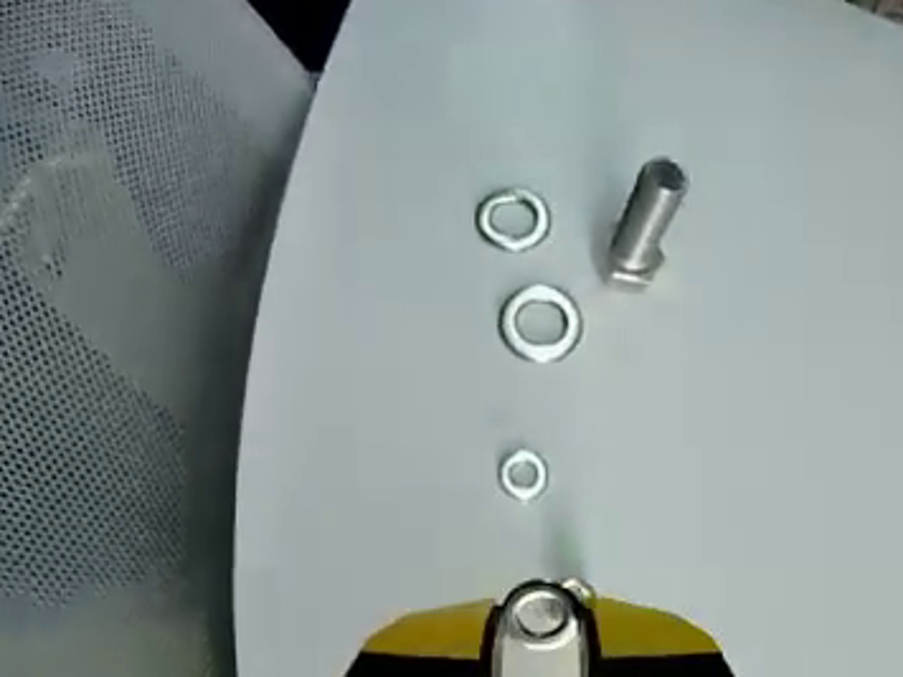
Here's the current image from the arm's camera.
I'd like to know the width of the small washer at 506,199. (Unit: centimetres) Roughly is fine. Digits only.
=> 3
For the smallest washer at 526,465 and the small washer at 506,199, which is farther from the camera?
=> small washer
